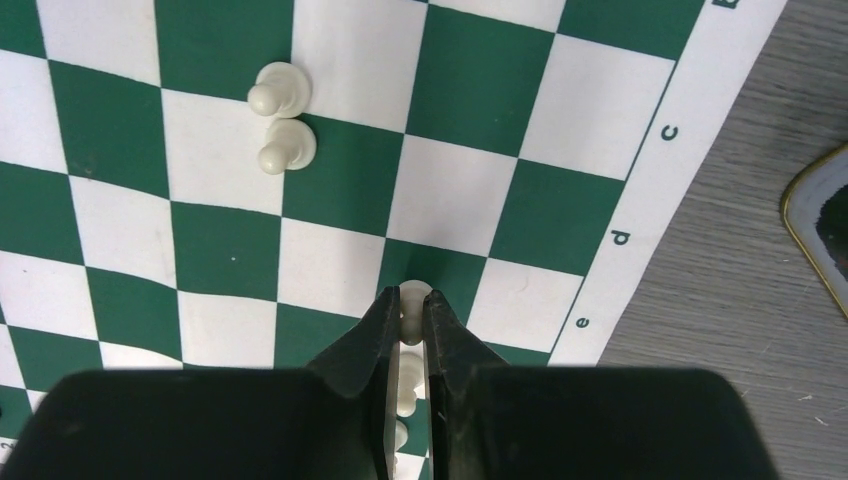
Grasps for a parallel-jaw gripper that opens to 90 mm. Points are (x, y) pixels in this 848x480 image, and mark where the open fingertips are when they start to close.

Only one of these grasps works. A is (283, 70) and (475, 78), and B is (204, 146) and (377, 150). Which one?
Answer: B

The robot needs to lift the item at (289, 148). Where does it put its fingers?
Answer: [[239, 127], [324, 109]]

